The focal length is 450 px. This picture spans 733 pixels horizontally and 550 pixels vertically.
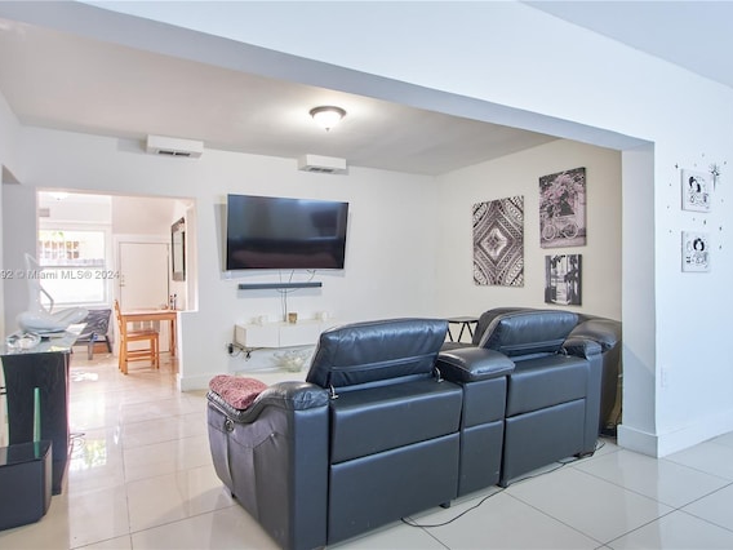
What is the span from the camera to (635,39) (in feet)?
9.08

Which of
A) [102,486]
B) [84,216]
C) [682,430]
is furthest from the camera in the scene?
[84,216]

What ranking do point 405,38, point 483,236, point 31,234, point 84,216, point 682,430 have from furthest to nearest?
point 84,216 → point 483,236 → point 31,234 → point 682,430 → point 405,38

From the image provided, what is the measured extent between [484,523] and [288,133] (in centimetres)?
369

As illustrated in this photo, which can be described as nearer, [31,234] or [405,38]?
[405,38]

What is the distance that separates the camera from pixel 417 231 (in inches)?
254

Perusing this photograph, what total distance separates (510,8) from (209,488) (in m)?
3.15

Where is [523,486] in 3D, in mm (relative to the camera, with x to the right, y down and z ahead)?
(918, 1235, 2647)

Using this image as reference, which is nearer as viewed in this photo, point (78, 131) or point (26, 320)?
point (26, 320)

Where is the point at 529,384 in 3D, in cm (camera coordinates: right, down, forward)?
(94, 63, 261)

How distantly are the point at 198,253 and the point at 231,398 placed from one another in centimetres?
309

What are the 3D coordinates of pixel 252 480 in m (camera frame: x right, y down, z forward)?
(-0.56, 1.01, 2.22)

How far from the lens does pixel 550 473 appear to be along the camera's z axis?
283cm

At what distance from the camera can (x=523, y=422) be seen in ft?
8.60

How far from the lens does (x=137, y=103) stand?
3607mm

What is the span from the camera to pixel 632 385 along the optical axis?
128 inches

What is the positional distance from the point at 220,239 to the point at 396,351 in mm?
3579

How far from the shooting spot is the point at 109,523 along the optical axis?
234 cm

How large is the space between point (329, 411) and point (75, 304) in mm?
7302

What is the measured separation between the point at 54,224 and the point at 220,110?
559 centimetres

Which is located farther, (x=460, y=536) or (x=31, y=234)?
(x=31, y=234)

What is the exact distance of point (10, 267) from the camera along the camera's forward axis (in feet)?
13.7

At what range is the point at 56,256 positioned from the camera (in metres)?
7.60
